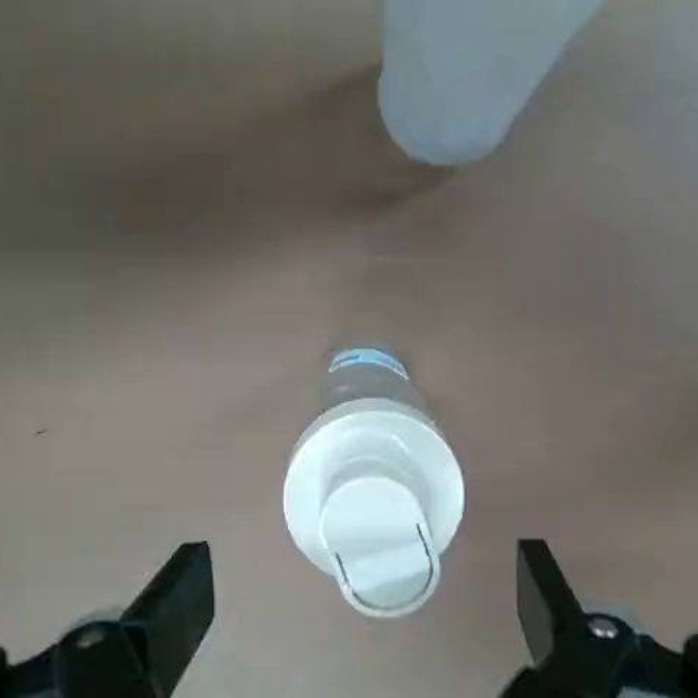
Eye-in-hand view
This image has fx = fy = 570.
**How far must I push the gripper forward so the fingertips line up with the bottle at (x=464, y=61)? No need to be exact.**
0.09m

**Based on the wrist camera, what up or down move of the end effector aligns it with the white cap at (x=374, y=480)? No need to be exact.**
0.02m up

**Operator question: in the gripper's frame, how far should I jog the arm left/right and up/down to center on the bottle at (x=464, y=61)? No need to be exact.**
0.03m to the right; 0.16m up

